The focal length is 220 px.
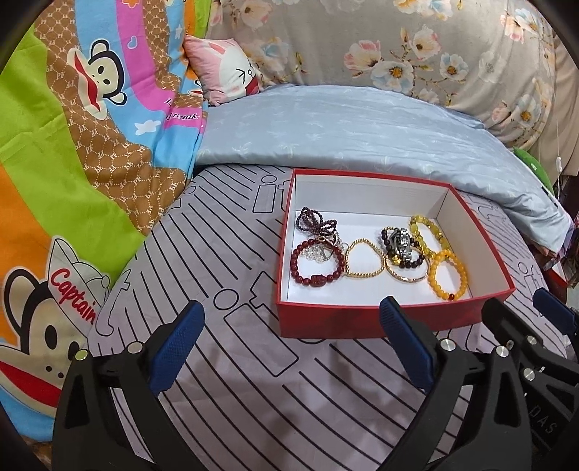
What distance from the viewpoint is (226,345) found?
177 millimetres

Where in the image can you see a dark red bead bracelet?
(317, 265)

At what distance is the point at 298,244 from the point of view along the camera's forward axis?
0.866 ft

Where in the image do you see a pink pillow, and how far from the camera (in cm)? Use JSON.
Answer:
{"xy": [224, 69], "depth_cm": 67.2}

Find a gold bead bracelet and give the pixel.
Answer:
(364,259)

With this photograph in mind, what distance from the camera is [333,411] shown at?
13.4cm

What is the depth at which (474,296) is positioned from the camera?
18.8 centimetres

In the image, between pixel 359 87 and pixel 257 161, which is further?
pixel 359 87

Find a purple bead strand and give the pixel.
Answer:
(311, 219)

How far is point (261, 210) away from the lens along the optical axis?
31.3 centimetres

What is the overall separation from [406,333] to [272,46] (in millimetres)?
1181

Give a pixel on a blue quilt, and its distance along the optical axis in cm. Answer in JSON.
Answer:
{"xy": [344, 134], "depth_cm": 44.6}

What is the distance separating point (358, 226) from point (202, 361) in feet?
0.787

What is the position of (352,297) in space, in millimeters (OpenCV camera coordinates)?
(63, 62, 210)

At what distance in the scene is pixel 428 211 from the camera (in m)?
0.285

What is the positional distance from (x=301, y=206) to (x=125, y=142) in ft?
1.191

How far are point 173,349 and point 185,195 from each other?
329mm

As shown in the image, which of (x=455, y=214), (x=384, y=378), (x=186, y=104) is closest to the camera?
(x=384, y=378)

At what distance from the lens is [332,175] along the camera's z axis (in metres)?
0.267

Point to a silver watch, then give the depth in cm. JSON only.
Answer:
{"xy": [400, 243], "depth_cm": 24.2}

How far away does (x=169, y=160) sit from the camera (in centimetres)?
37.7

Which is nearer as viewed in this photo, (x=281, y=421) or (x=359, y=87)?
(x=281, y=421)

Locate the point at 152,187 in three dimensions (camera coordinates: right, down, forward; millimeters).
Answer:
(-267, -93, 368)
